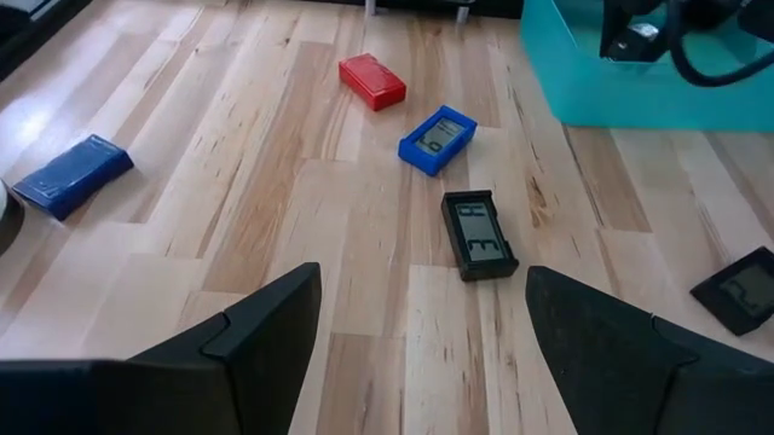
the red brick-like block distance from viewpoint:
34.5 cm
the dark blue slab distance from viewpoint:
26.1 cm
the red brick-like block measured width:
3.7 cm
